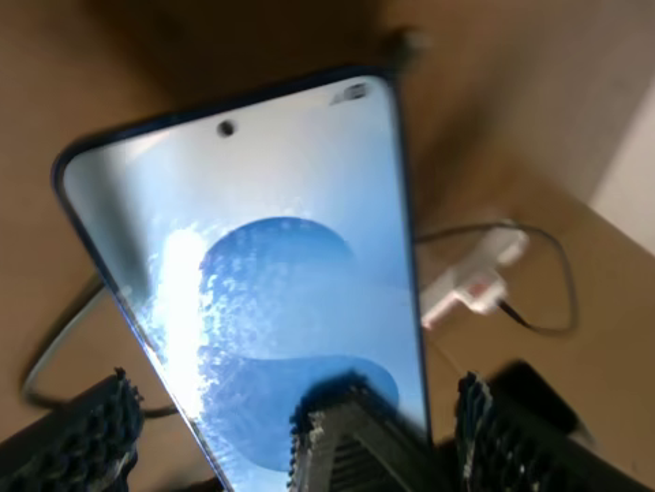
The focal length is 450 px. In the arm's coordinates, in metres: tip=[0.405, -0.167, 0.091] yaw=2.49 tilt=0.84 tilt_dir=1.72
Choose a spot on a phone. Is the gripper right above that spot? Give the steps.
Phone: pixel (235, 198)
Spot straight below the gripper: (222, 301)
Gap right in the image ≈ 0.012 m
Gap up in the image ≈ 0.024 m
Image right, in the arm's axes = (cos(yaw), sin(yaw)) = (cos(2.49), sin(2.49)) = (-0.795, 0.606)
Image up, in the arm's axes = (-sin(yaw), cos(yaw)) = (-0.606, -0.795)
Move = gap right · image right + gap up · image up = 0.012 · (-0.795, 0.606) + 0.024 · (-0.606, -0.795) = (-0.024, -0.012) m
Goal = tip + move = (0.405, -0.167) + (-0.024, -0.012) = (0.381, -0.179) m
Distance to move = √((-0.024)² + (-0.012)²) = 0.027 m
Lined up (within 0.02 m)? 0.027 ≥ 0.02, so no
